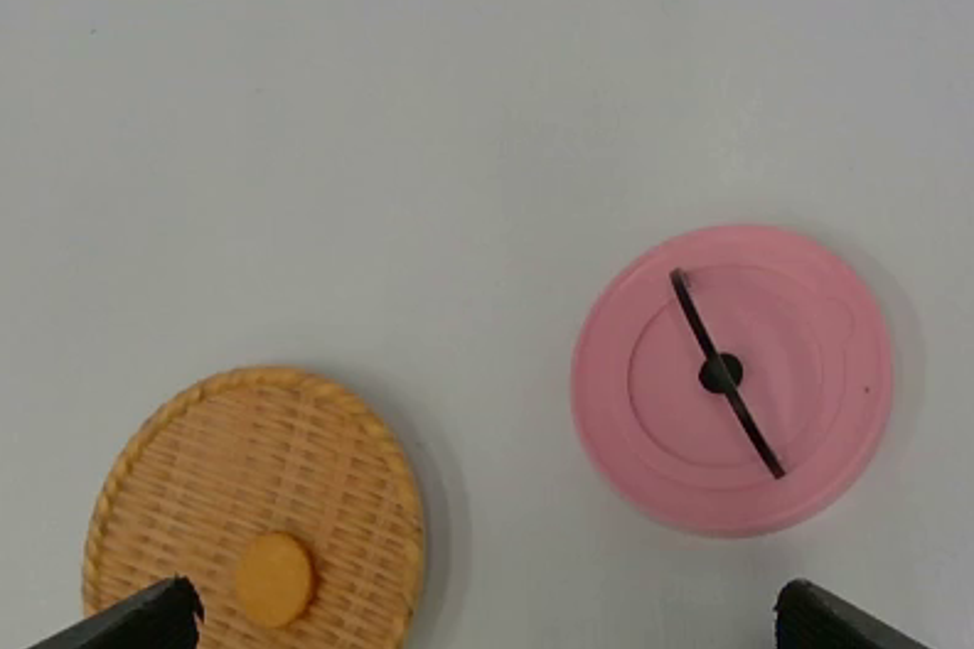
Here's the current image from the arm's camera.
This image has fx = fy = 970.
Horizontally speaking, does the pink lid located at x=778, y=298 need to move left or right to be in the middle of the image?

left

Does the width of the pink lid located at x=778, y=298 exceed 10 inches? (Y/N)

N

